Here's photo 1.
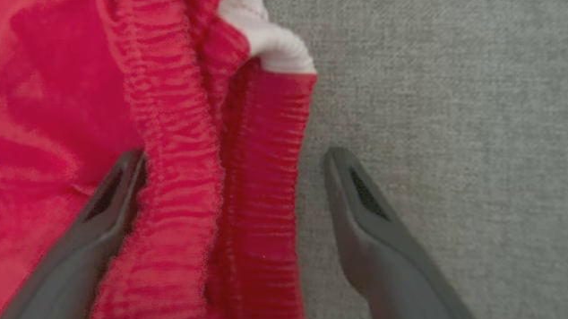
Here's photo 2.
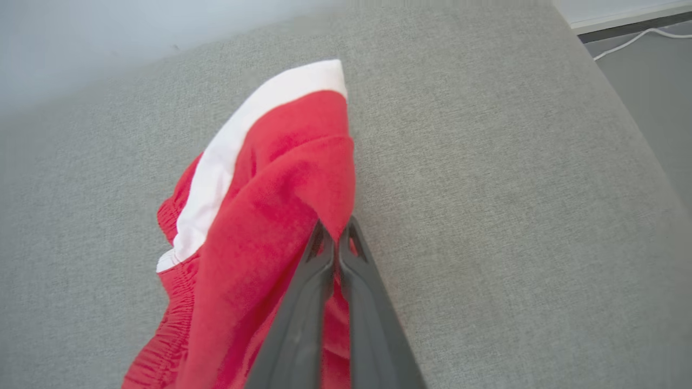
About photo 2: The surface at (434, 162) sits 0.20m from the camera.
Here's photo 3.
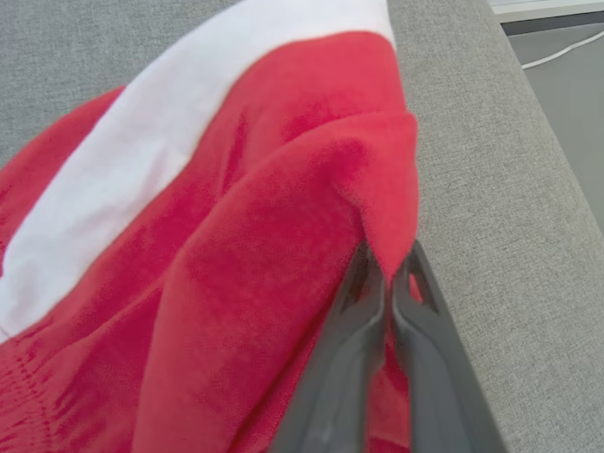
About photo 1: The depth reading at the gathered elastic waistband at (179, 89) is 0.08m.
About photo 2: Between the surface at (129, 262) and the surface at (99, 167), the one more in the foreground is the surface at (129, 262).
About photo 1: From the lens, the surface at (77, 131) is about 0.10m away.
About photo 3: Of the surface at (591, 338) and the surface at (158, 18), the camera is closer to the surface at (591, 338).
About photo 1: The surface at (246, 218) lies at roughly 0.10m from the camera.
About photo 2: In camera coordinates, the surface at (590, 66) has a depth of 0.22m.
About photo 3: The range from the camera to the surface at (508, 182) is 0.21m.
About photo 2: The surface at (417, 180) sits 0.20m from the camera.
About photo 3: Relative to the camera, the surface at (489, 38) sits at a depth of 0.25m.
